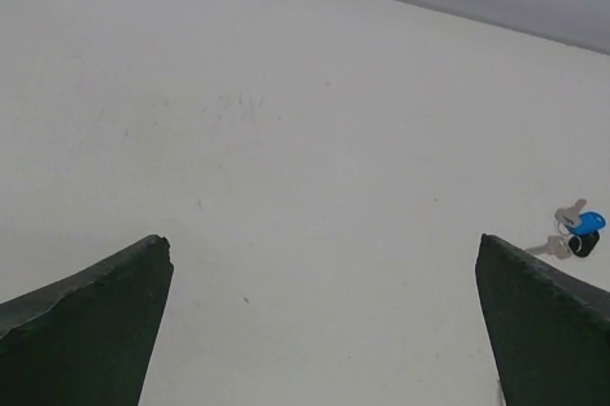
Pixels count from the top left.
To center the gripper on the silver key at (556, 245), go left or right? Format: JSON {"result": "right"}
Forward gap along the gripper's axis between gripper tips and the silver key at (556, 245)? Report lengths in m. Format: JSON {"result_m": 0.192}
